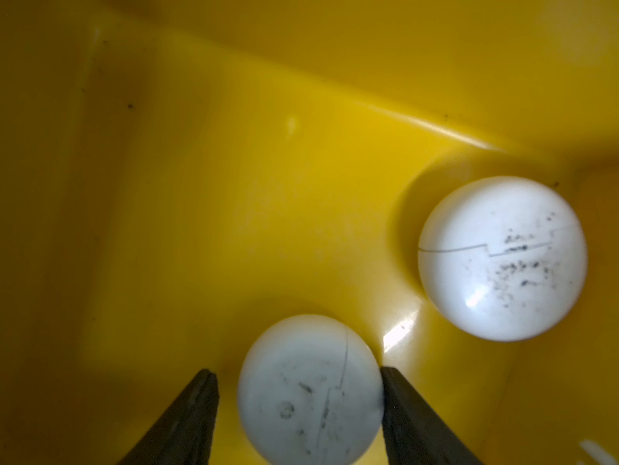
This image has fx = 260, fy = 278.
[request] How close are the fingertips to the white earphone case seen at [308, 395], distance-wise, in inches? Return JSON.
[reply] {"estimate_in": 0.7}
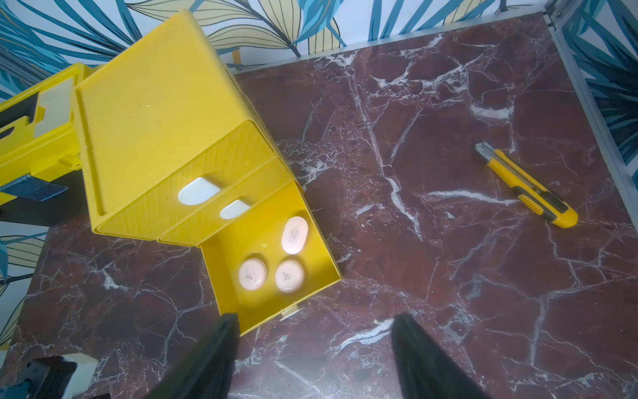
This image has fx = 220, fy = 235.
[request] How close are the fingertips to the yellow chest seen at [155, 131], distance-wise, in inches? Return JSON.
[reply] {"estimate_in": 10.0}
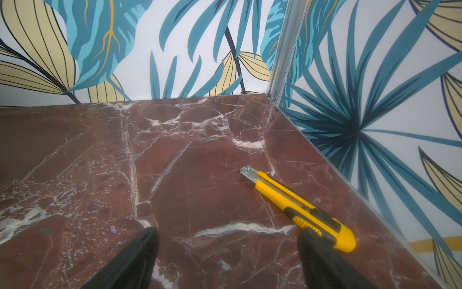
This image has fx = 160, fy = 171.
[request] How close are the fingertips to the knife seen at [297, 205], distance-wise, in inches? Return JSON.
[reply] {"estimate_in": 6.1}
